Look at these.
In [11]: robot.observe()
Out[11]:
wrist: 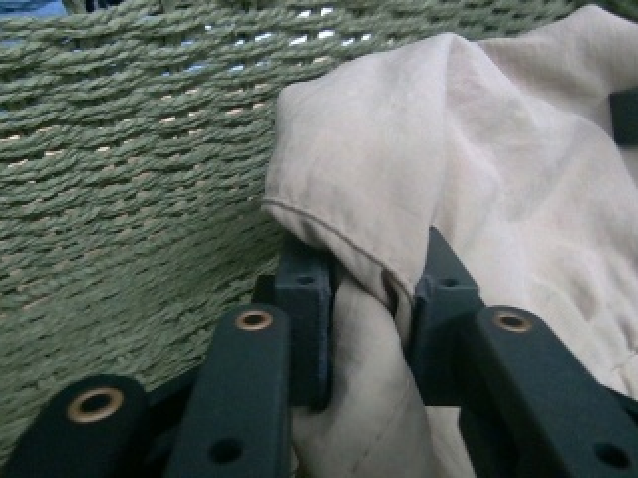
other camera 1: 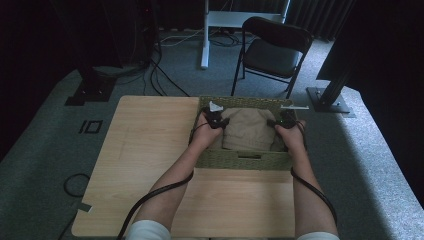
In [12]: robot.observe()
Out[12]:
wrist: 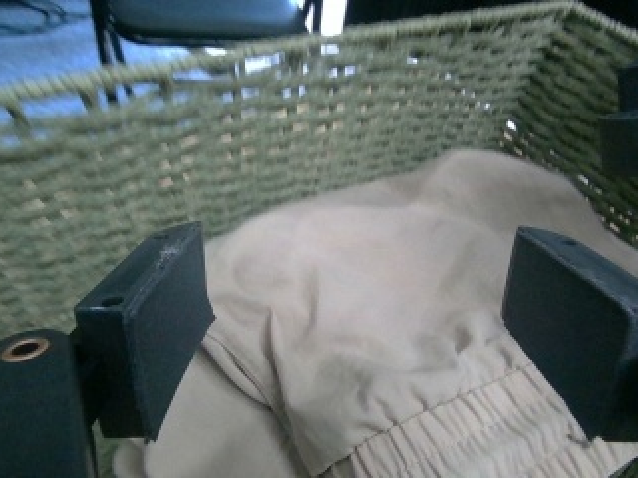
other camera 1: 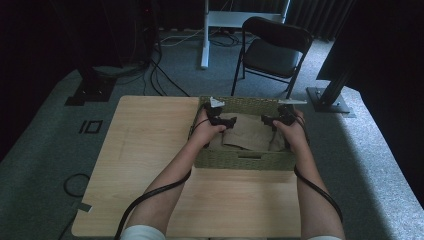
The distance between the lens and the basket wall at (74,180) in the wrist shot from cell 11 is 6.0in.
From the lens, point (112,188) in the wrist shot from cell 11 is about 6.4in away.
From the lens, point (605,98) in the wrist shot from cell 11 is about 7.3in away.
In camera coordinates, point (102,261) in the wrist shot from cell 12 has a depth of 7.7in.
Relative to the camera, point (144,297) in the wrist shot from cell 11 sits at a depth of 7.1in.
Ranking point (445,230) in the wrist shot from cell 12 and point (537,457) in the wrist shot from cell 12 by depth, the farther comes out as point (445,230) in the wrist shot from cell 12.
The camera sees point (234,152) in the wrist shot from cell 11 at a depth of 7.4in.
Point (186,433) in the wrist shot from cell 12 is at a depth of 7.1in.
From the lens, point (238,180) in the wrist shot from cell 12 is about 8.3in away.
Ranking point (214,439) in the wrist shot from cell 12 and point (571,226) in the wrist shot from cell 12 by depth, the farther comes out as point (571,226) in the wrist shot from cell 12.
